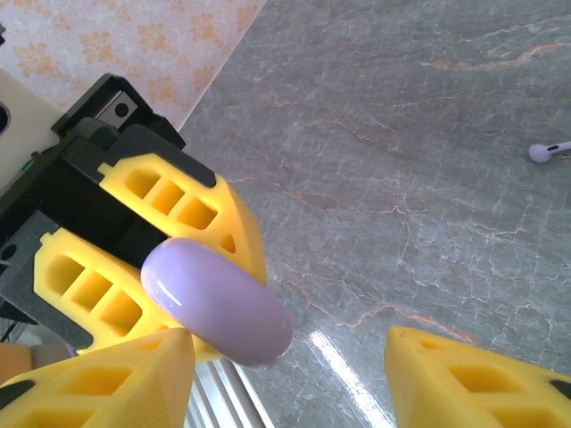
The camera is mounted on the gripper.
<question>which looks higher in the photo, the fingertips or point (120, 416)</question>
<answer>the fingertips</answer>
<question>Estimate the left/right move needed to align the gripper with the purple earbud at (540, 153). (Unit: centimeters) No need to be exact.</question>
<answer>right: 20</answer>
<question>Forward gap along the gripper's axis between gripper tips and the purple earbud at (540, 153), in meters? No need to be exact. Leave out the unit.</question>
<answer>0.20</answer>
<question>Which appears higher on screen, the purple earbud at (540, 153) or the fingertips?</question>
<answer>the purple earbud at (540, 153)</answer>
